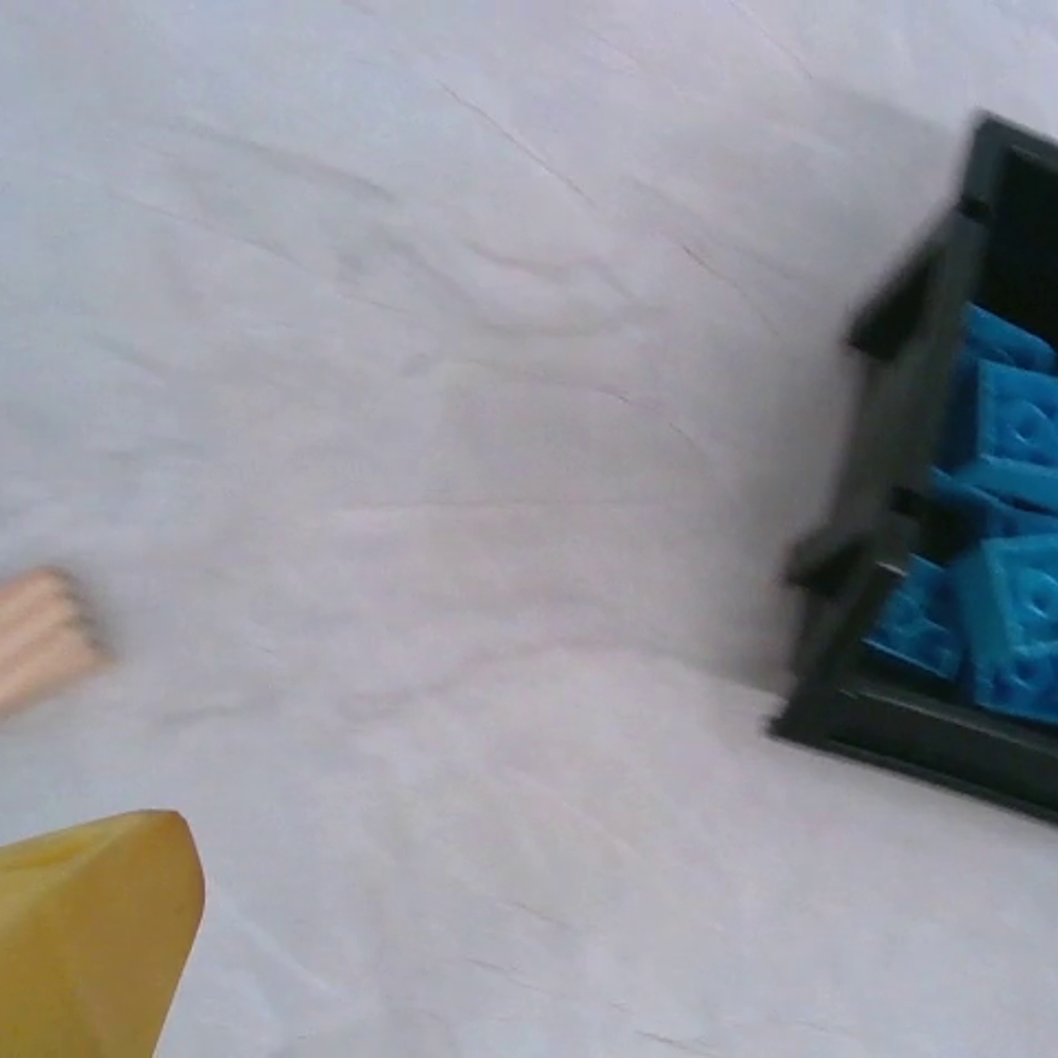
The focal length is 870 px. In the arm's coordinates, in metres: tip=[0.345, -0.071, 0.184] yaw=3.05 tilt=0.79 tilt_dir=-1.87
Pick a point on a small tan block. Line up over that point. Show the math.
Small tan block: at (9, 651)
Where the gripper would land: (508, 830)
Offset right in the image: about -0.133 m
Offset up in the image: about 0.045 m
Image right, in the arm's axes = (cos(yaw), sin(yaw)) = (cos(3.05), sin(3.05)) = (-0.996, 0.091)
Image up, in the arm's axes = (-sin(yaw), cos(yaw)) = (-0.091, -0.996)
Move = offset right * image right + offset up * image up = -0.133 * (-0.996, 0.091) + 0.045 * (-0.091, -0.996) = (0.128, -0.057) m
New position = tip + move = (0.345, -0.071) + (0.128, -0.057) = (0.473, -0.128) m
Distance to move = sqrt(0.128^2 + (-0.057)^2) = 0.140 m
Lined up already (within 0.02 m)? 0.140 >= 0.02, so no
